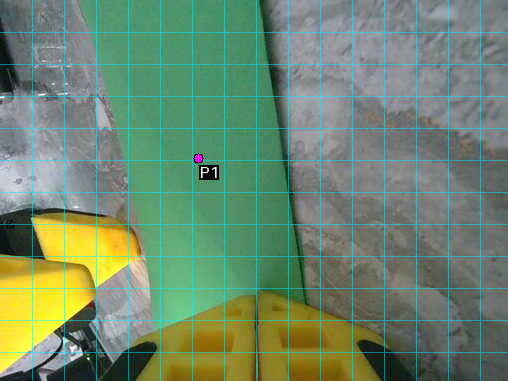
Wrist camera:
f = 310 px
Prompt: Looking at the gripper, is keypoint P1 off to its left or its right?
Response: left

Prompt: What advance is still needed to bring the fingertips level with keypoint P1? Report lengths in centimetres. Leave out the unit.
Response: 2.1

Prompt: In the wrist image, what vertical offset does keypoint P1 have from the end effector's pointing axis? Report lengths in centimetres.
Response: up by 4.0

